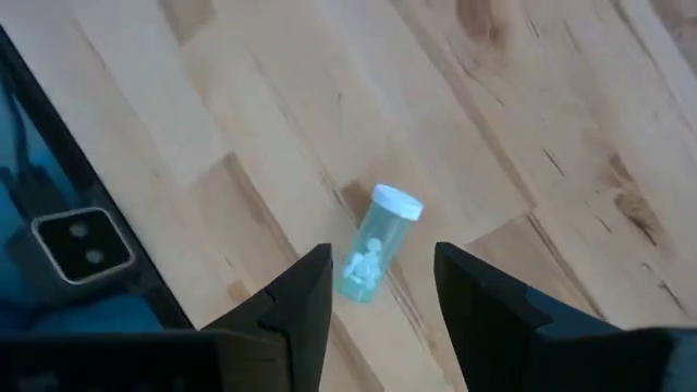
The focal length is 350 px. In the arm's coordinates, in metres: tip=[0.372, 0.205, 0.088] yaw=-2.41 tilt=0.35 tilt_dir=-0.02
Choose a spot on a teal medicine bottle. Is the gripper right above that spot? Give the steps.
Teal medicine bottle: pixel (374, 242)
Where the gripper would land: (414, 215)
Offset right in the picture ~ -0.023 m
Offset up in the picture ~ -0.016 m
Picture right, in the arm's axes = (cos(yaw), sin(yaw)) = (cos(-2.41), sin(-2.41)) = (-0.744, -0.668)
Picture up, in the arm's axes = (-sin(yaw), cos(yaw)) = (0.668, -0.744)
Move = offset right * picture right + offset up * picture up = -0.023 * (-0.744, -0.668) + (-0.016) * (0.668, -0.744) = (0.006, 0.027) m
Goal = tip + move = (0.372, 0.205) + (0.006, 0.027) = (0.378, 0.232) m
Distance to move = sqrt(0.006**2 + 0.027**2) = 0.028 m
Lined up (within 0.02 m)? 0.028 >= 0.02, so no
